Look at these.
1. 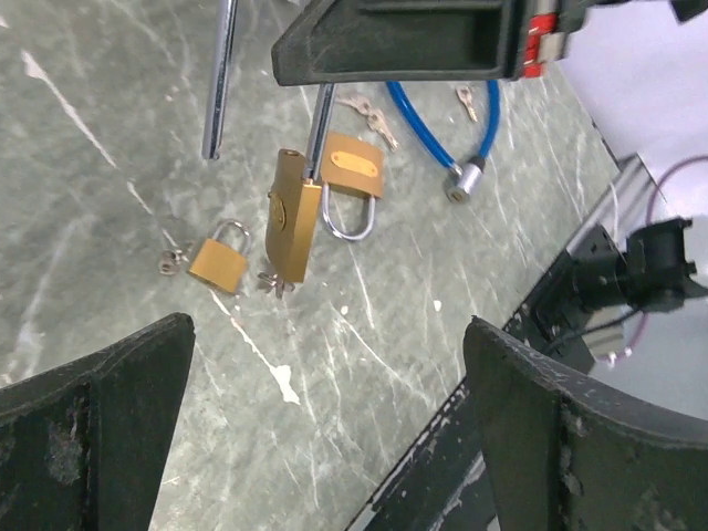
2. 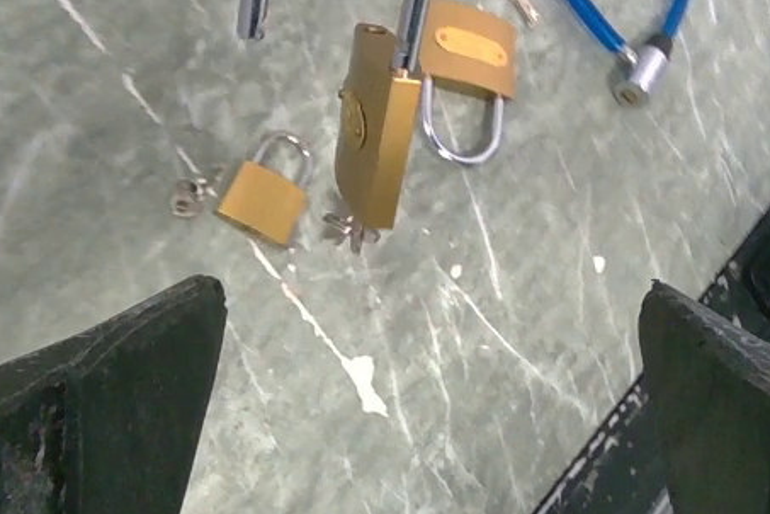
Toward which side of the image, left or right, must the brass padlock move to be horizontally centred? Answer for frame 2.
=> right
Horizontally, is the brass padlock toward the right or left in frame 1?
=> left
